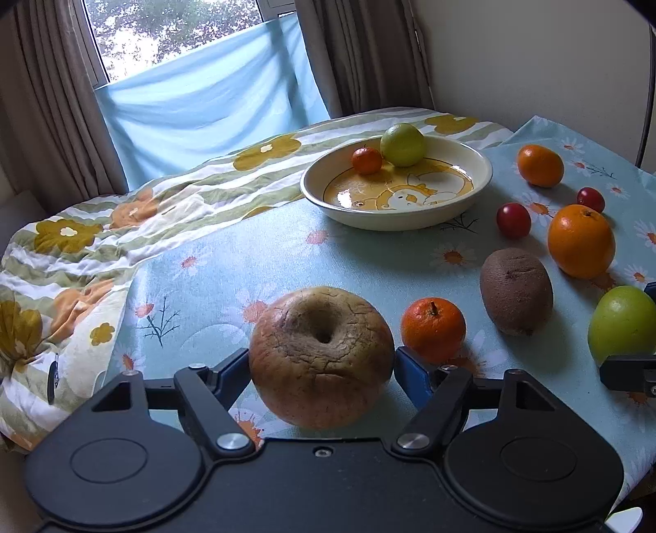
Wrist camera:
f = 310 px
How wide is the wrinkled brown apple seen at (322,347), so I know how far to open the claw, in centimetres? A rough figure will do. Approximately 6 centimetres.
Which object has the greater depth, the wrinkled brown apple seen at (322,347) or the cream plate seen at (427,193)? The cream plate.
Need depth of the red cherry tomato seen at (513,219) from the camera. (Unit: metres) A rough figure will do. Approximately 0.21 metres.
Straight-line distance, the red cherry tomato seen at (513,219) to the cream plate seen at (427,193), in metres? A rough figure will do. Approximately 0.10 metres.
